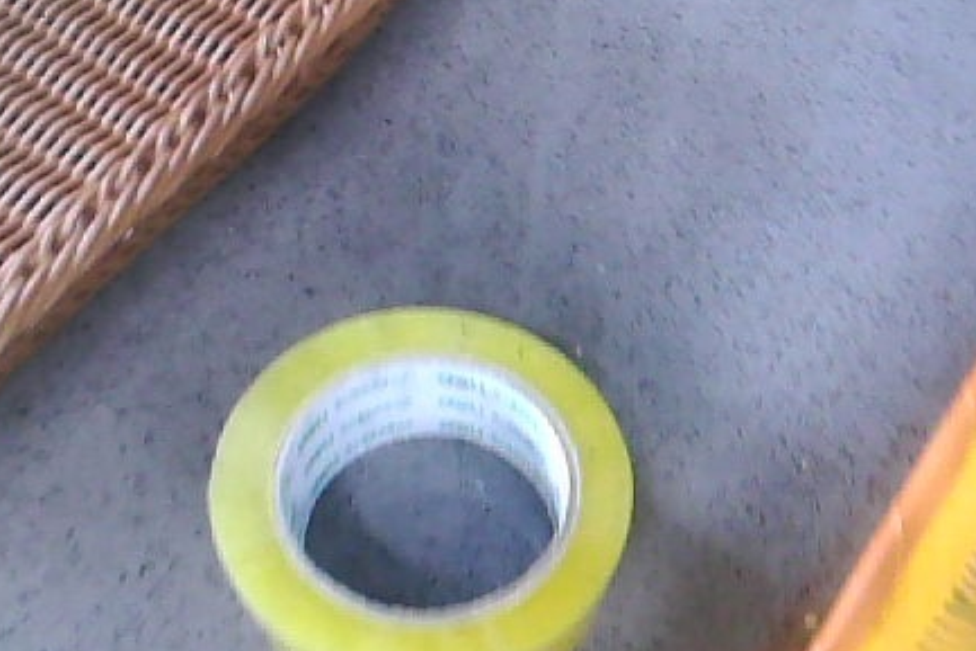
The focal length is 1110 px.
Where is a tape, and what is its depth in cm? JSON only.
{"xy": [379, 379], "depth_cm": 31.6}
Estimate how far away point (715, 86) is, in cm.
42.2
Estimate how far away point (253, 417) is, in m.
0.297
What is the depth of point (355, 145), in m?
0.383
